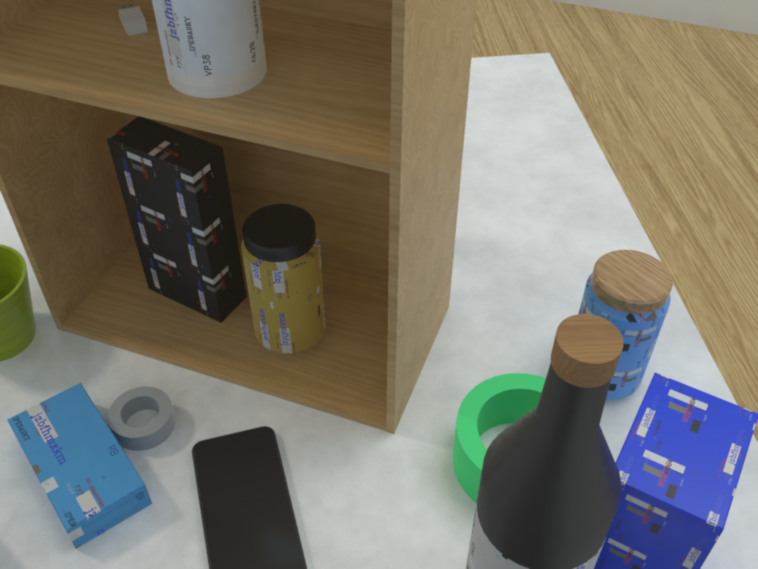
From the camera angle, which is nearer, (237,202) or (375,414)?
(375,414)

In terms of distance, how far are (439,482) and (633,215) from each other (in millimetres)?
403

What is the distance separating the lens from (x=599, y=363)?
36.1 centimetres

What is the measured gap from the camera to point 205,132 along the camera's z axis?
757 mm

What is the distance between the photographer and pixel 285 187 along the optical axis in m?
0.768

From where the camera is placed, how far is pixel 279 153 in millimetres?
742

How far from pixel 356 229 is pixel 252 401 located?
186mm

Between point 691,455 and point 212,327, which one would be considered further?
point 212,327

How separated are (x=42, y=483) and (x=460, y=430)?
0.322 meters

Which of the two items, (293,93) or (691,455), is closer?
(691,455)

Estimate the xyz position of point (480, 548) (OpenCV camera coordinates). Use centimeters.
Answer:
(6.0, 15.5, 48.1)

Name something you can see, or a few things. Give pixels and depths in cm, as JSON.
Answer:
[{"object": "box", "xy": [80, 464], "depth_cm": 63.9}]

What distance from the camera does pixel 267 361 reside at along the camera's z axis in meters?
0.740

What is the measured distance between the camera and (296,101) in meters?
0.547

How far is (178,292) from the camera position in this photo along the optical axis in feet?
2.552

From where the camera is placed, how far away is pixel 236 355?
74.6 cm

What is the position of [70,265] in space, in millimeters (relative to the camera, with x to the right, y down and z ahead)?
(-285, -17, 760)

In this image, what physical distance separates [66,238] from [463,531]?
433 millimetres
